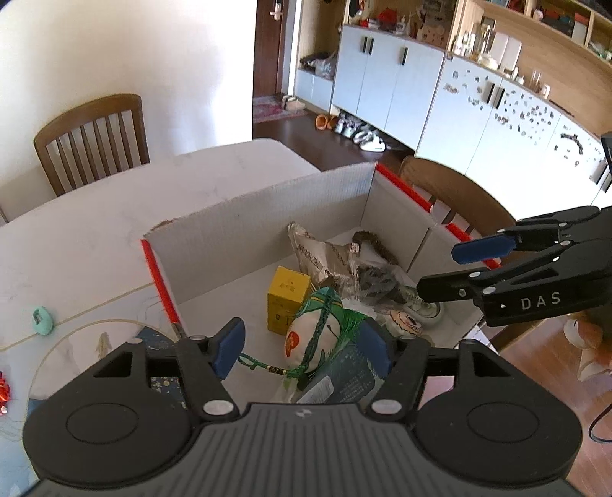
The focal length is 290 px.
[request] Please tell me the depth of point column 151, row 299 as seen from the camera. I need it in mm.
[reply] 293 millimetres
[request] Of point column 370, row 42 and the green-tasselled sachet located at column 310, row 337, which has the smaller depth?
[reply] the green-tasselled sachet located at column 310, row 337
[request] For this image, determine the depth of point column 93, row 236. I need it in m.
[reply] 0.342 metres
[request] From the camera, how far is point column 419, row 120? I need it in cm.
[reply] 169.0 centimetres
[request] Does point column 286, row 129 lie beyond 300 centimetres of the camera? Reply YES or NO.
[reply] NO
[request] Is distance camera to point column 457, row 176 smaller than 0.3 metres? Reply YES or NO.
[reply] NO
